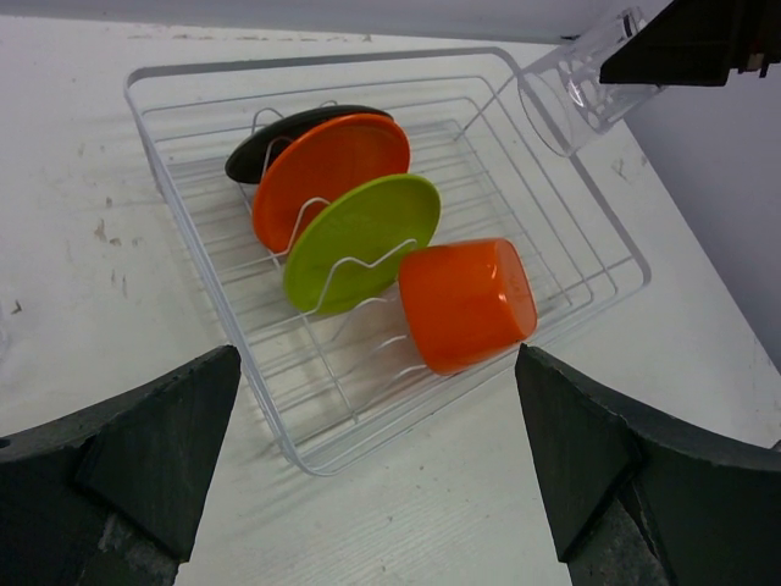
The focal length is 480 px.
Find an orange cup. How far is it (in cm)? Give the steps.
Pixel: (467, 299)
Endpoints: (449, 245), (486, 358)
Size in pixels = sqrt((486 - 449)^2 + (358 - 245)^2) = 119 px
Physical size: about 9.3 cm
Distance from the camera = focal length * physical size / size in pixels = 480 * 9.3 / 119 = 37.5 cm
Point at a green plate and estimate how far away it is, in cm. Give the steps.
Pixel: (388, 210)
Endpoints: (296, 307), (424, 180)
Size in pixels = sqrt((424 - 296)^2 + (307 - 180)^2) = 180 px
Physical size: about 14.3 cm
Distance from the camera = focal length * physical size / size in pixels = 480 * 14.3 / 180 = 38.1 cm
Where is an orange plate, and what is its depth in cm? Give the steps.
Pixel: (348, 151)
Endpoints: (252, 220), (397, 125)
Size in pixels = sqrt((397 - 252)^2 + (220 - 125)^2) = 173 px
Physical size: about 13.7 cm
Distance from the camera = focal length * physical size / size in pixels = 480 * 13.7 / 173 = 38.0 cm
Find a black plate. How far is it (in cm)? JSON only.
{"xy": [245, 161], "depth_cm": 36.8}
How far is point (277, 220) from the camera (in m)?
0.384
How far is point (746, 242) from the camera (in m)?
0.745
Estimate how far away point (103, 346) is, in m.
0.350
